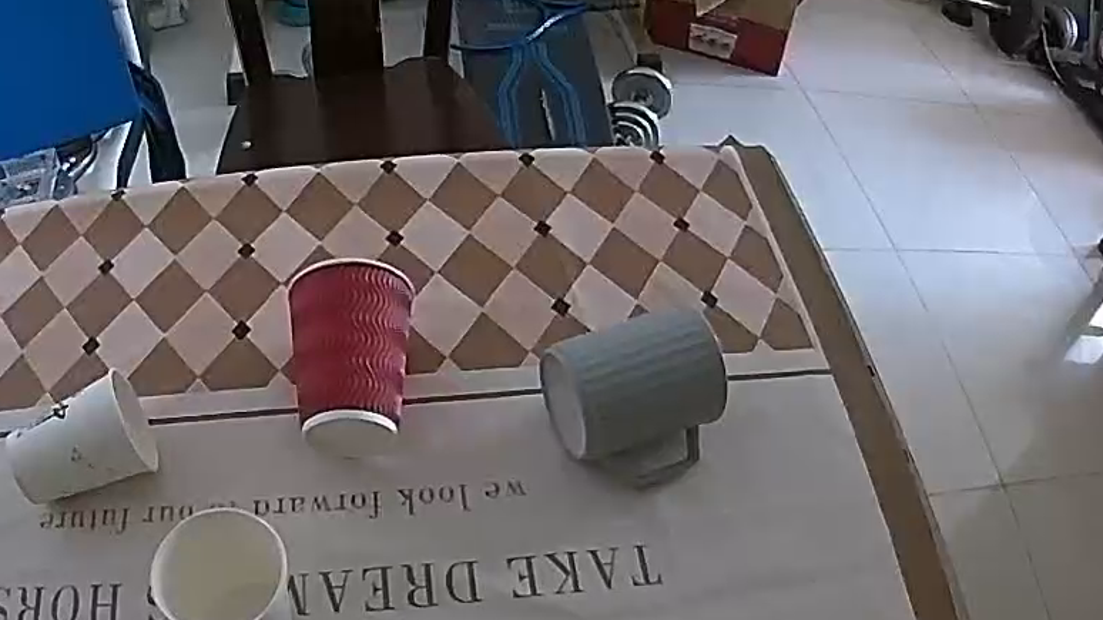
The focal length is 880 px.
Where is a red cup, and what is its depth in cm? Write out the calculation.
Location: (345, 308)
Opposite edges: (351, 260), (351, 456)
Span in the image = 456 - 260 = 196 px
Actual span ≈ 13.1 cm
Depth = focal length * actual span / span in the image = 880 * 13.1 / 196 = 58.8 cm
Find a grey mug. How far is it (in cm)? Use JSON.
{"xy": [630, 391], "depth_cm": 54.1}
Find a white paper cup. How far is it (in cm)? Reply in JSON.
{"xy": [218, 572], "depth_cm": 48.6}
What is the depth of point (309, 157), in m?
1.28
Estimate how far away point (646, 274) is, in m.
0.69
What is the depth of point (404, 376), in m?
0.64
